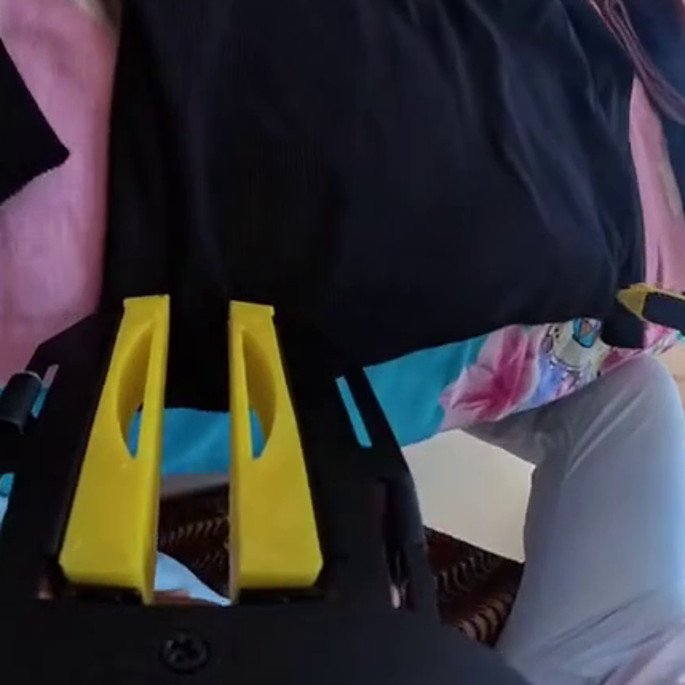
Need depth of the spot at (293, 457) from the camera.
about 0.082 m

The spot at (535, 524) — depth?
about 0.523 m

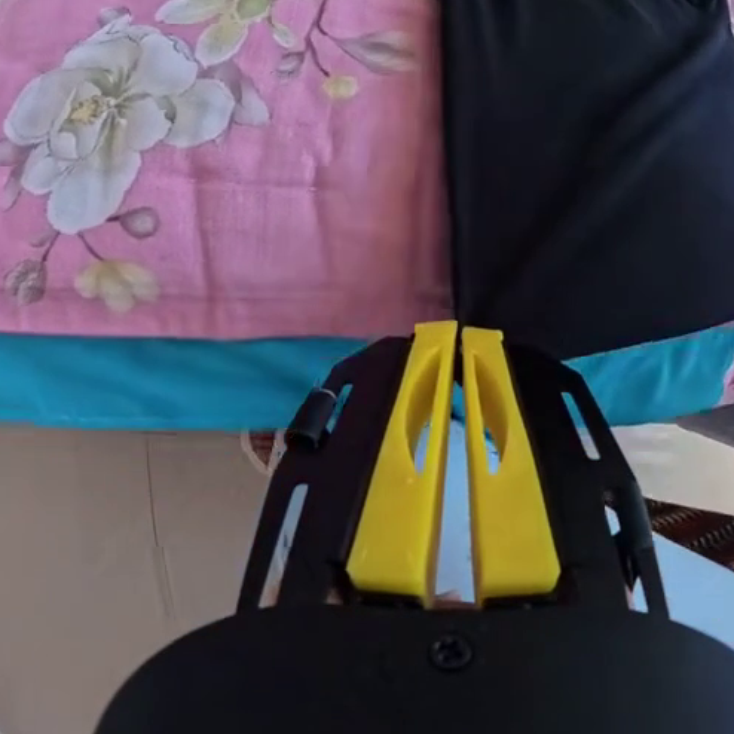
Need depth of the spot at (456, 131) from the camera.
about 0.230 m

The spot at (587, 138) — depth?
about 0.248 m

